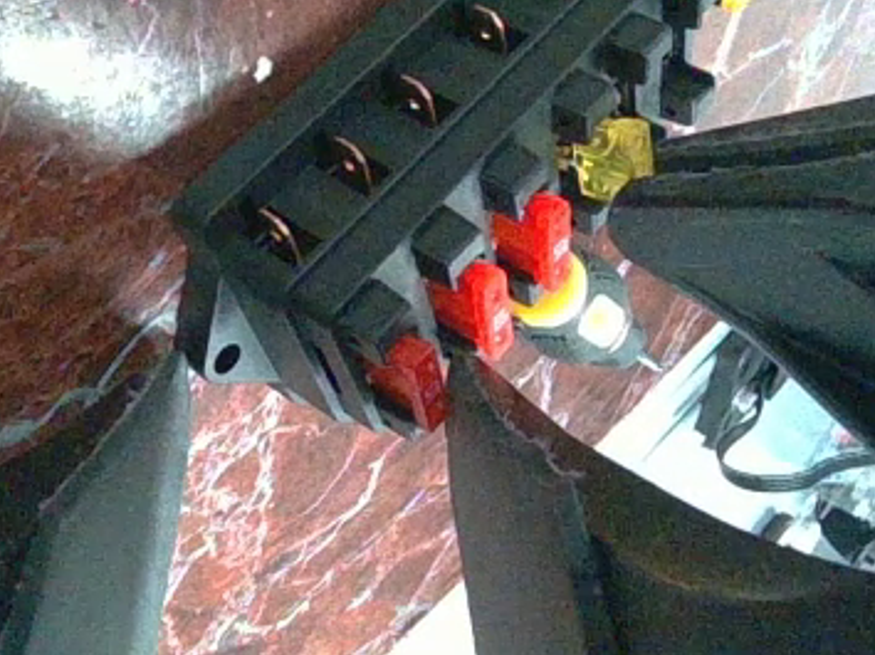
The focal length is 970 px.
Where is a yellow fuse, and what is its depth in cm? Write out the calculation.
Location: (616, 156)
Opposite edges: (579, 178), (651, 134)
Span in pixels = sqrt((651 - 579)**2 + (178 - 134)**2) = 84 px
Real span ~ 1.3 cm
Distance from the camera = focal length * real span / span in pixels = 970 * 1.3 / 84 = 15.0 cm
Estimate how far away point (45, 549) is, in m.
0.08
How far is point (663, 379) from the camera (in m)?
0.36
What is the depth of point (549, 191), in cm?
15.2
